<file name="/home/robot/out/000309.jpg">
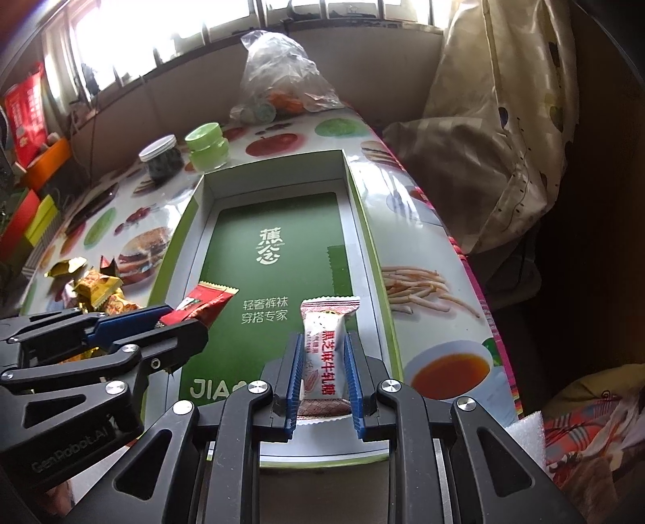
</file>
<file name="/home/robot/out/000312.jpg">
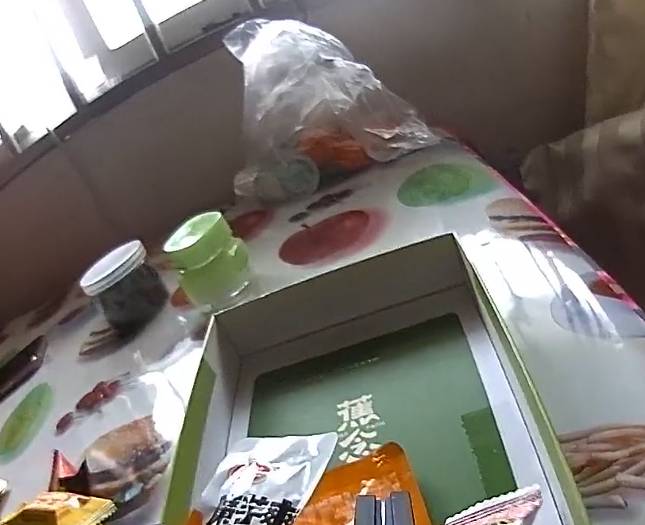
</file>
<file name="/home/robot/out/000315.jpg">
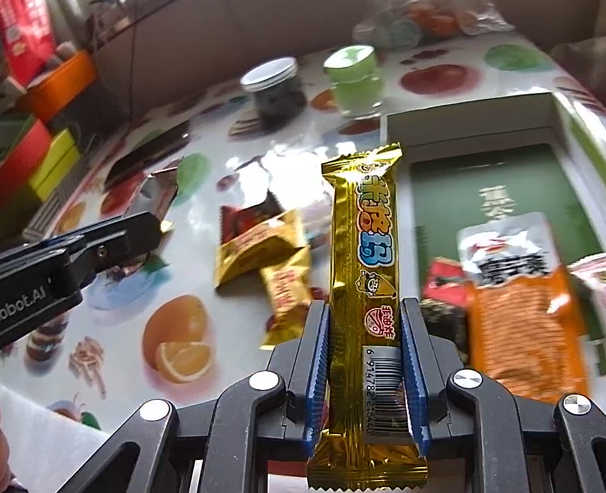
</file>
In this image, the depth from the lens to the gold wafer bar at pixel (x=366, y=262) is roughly 11.9 centimetres.
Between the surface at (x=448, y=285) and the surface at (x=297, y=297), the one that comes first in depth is the surface at (x=448, y=285).
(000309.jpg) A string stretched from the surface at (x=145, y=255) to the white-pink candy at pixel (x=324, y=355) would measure 23.0 centimetres.
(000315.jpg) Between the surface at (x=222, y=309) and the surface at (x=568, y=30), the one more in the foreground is the surface at (x=222, y=309).
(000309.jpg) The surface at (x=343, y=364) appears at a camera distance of 11.5 centimetres.
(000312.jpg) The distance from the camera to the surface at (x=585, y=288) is 23.1 centimetres.
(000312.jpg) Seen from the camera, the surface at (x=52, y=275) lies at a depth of 69.6 centimetres.
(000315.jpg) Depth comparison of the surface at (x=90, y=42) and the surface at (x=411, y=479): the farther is the surface at (x=90, y=42).
